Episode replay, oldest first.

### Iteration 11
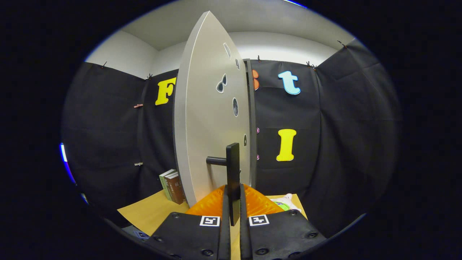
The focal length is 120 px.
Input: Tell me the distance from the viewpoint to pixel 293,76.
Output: Its depth is about 844 mm.
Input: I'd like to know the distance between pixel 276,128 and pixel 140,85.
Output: About 1455 mm, straight-line.
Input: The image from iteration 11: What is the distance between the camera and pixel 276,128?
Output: Its depth is about 871 mm.

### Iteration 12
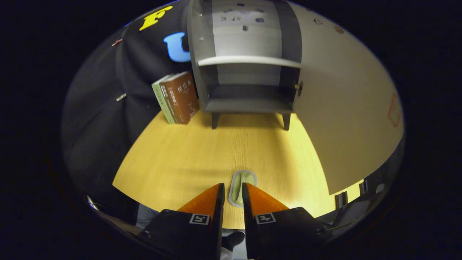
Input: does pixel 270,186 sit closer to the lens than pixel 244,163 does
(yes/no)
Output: Yes

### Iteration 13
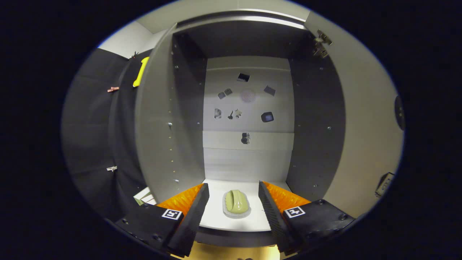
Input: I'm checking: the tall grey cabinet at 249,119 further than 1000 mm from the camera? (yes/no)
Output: No
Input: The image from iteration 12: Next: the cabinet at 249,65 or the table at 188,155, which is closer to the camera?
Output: The table, I think.
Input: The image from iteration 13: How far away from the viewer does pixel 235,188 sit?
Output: 387 mm, roughly.
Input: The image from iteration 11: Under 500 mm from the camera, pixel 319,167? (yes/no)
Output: No
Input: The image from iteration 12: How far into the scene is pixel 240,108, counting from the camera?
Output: That's 408 mm.
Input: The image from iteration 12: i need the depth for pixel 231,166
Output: Looks like 376 mm.
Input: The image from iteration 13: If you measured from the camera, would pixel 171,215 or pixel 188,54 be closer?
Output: That's pixel 171,215.
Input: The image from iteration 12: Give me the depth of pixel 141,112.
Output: Maybe 741 mm.
